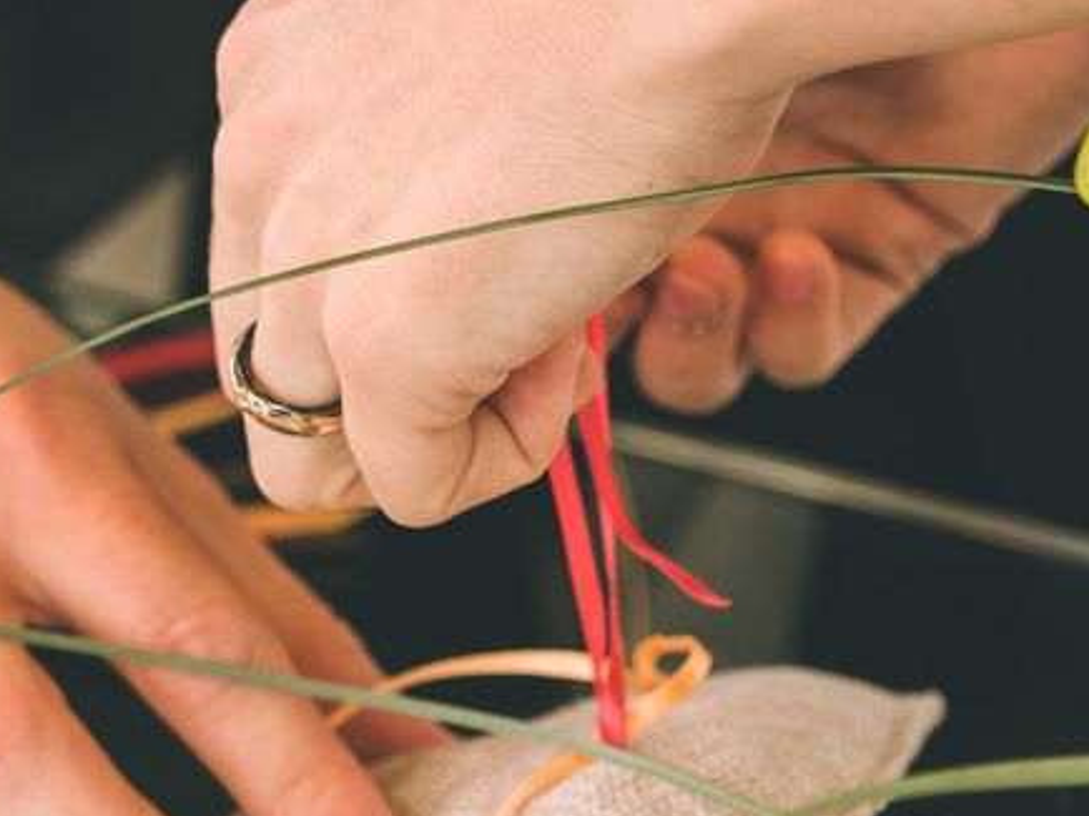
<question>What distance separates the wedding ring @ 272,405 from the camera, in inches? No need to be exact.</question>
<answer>19 inches</answer>
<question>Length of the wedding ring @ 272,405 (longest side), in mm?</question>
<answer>19 millimetres</answer>
